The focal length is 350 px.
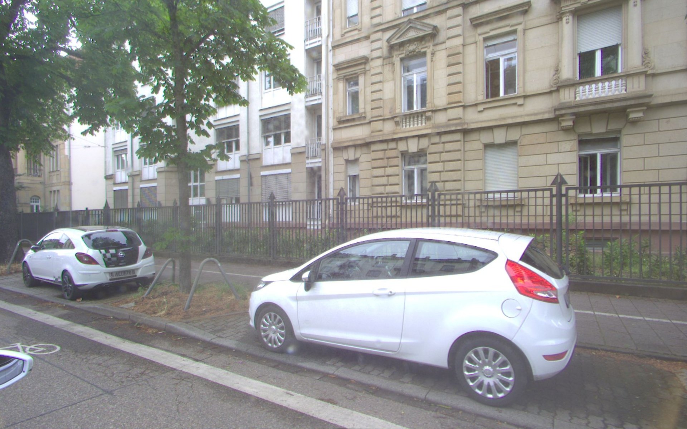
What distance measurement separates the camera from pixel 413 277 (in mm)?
4938

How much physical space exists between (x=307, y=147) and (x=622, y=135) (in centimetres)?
1251

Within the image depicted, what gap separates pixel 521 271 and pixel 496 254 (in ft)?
0.77

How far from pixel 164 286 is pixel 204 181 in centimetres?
1910

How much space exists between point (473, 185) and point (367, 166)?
4719 millimetres

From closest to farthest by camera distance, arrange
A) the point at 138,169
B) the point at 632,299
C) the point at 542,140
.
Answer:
the point at 632,299 < the point at 542,140 < the point at 138,169

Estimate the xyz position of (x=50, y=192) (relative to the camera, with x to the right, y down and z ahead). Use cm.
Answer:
(-2843, -266, 3401)

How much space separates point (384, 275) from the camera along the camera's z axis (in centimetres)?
512

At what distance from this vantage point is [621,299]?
6122 millimetres

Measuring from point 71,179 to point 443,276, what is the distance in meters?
38.7

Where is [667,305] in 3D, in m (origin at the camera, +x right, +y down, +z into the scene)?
(5.30, 1.33, 5.76)

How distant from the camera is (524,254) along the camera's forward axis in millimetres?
3070

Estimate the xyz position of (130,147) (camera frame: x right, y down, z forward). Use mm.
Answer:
(-15951, -5252, 26181)

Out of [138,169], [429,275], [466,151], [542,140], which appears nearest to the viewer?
[429,275]

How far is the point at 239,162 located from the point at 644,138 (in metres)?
18.1

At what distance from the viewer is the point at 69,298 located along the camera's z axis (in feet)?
24.1

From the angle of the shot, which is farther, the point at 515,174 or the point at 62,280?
the point at 515,174

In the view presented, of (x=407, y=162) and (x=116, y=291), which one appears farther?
(x=407, y=162)

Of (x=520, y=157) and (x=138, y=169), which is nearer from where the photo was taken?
(x=520, y=157)

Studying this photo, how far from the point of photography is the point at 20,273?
10349 mm

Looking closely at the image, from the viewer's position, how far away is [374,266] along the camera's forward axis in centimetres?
497

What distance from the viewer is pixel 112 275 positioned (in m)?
7.55

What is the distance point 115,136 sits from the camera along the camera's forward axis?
27.5 meters
